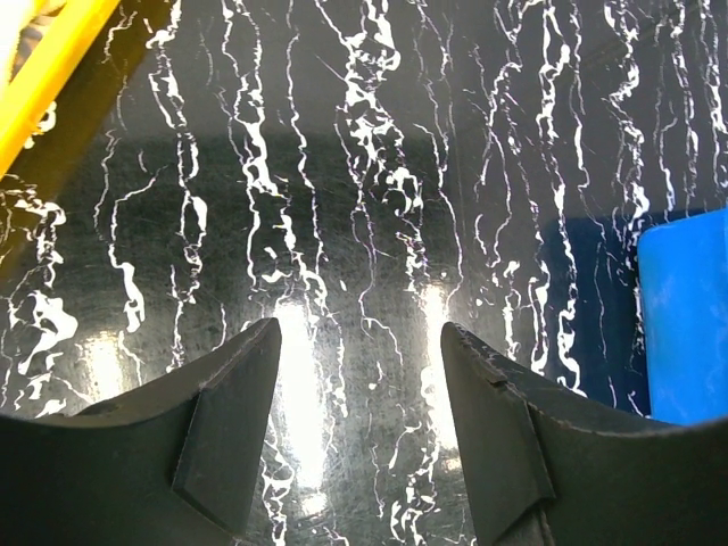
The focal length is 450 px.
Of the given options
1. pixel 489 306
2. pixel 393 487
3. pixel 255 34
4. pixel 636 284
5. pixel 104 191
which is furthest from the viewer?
pixel 636 284

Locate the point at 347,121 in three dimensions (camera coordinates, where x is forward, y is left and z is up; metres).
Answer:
(0.399, 0.016, 0.141)

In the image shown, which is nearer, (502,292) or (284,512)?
(284,512)

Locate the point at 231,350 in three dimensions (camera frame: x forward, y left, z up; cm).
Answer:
(11.3, 3.4, -1.9)

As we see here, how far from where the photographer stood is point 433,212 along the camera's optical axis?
1.403ft

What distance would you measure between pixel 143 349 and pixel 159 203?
0.114 metres

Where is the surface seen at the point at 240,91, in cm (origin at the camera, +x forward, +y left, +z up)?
(36.6, 10.4, 15.4)

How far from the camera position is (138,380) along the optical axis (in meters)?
0.335

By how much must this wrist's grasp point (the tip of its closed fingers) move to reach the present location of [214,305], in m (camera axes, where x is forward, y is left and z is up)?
(0.207, 0.120, -0.003)

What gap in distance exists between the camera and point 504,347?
1.490 ft

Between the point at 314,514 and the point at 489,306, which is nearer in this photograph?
the point at 314,514

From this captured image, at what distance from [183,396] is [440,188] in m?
0.380

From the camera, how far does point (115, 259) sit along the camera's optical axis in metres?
0.331

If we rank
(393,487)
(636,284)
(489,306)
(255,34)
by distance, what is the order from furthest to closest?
1. (636,284)
2. (489,306)
3. (393,487)
4. (255,34)

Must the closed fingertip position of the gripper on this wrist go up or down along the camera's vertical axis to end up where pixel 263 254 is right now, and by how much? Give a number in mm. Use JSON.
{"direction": "up", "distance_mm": 38}

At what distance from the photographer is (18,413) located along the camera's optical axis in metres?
0.308

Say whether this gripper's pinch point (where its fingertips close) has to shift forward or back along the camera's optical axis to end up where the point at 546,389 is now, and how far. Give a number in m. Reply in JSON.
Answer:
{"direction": "back", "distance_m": 0.060}

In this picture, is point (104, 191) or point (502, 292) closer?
point (104, 191)

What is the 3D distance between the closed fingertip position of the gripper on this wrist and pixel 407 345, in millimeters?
273

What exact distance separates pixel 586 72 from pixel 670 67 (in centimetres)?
14.3

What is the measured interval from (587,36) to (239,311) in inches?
19.28

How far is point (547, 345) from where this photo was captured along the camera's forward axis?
0.474m

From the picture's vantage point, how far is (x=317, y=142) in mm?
388

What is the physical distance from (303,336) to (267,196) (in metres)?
0.122

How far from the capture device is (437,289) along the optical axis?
0.428 m

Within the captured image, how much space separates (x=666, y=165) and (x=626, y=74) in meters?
0.122

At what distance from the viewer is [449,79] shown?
43.7cm
